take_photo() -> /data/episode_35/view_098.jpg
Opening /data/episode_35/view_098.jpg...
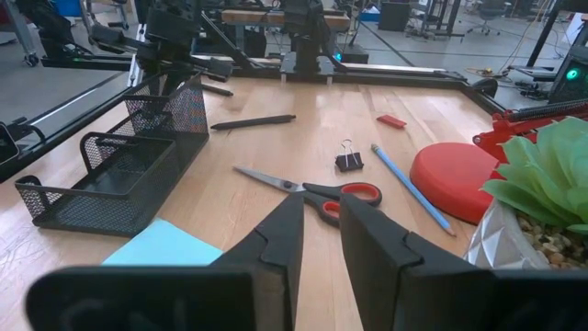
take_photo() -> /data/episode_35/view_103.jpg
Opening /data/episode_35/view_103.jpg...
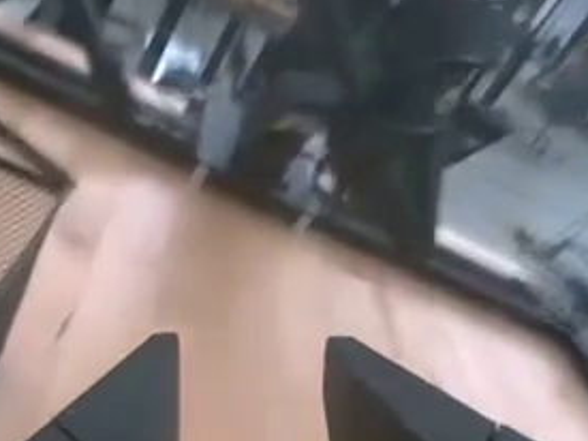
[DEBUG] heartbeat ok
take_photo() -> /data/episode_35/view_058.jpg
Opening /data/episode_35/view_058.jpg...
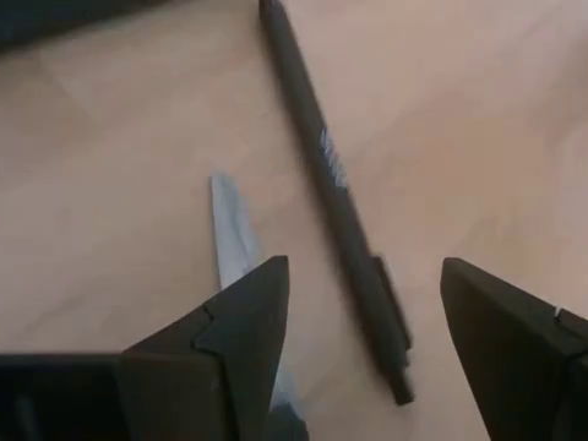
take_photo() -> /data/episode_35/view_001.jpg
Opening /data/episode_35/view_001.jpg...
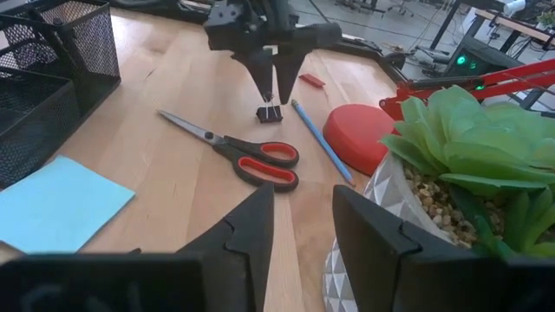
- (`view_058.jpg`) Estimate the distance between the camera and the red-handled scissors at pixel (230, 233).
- ~11.4 centimeters
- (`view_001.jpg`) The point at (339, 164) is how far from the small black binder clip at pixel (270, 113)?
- ~12.0 centimeters
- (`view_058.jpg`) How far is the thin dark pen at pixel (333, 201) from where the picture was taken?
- ~12.5 centimeters
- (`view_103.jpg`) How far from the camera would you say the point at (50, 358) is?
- ~34.2 centimeters
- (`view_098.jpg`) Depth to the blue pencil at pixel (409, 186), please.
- ~35.3 centimeters
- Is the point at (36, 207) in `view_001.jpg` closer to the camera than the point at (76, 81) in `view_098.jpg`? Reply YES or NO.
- YES
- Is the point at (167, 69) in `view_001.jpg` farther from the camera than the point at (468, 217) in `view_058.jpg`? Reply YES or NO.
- YES
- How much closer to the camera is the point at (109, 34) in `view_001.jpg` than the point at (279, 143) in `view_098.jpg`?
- 11.0 centimeters
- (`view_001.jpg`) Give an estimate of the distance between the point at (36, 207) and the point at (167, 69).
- ~29.1 centimeters
